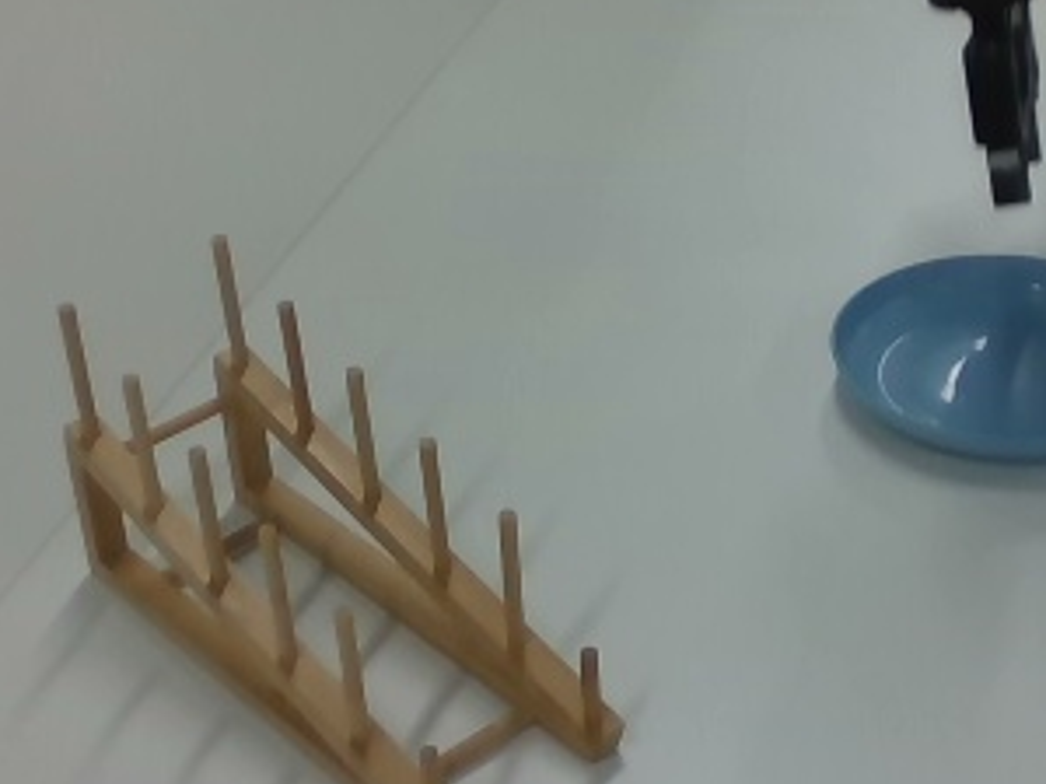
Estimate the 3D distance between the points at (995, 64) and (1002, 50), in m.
0.009
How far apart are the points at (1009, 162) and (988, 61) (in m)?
0.07
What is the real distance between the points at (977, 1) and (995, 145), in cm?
8.3
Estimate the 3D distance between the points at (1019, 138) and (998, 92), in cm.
2.9
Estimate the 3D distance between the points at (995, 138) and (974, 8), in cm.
7.6
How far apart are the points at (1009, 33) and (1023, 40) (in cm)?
2.2
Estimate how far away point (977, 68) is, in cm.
121.4
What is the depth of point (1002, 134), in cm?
122.9
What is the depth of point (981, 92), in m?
1.22
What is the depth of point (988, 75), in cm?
121.4
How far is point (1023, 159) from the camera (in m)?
1.25
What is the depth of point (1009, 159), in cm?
124.9
